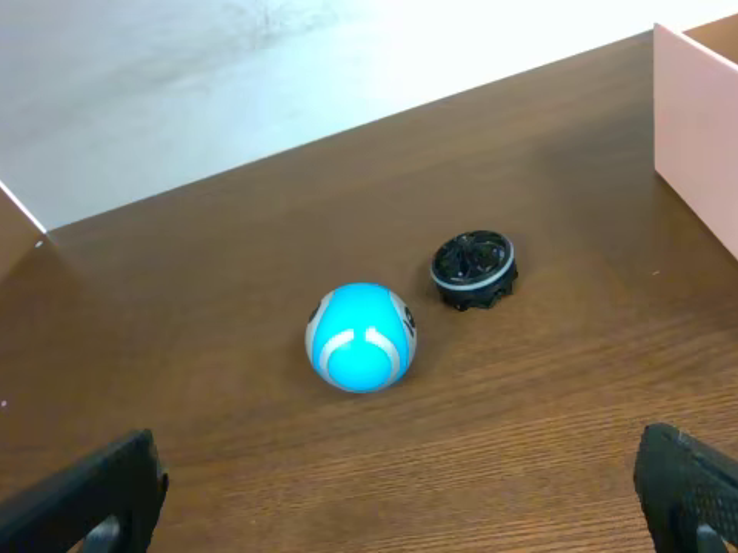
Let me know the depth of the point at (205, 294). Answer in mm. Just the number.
433
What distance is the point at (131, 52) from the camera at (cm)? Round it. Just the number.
55
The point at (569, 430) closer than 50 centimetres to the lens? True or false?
True.
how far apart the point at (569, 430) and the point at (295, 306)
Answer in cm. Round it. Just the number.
21
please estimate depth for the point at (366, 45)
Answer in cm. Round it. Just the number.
53
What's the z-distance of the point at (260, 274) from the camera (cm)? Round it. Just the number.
42
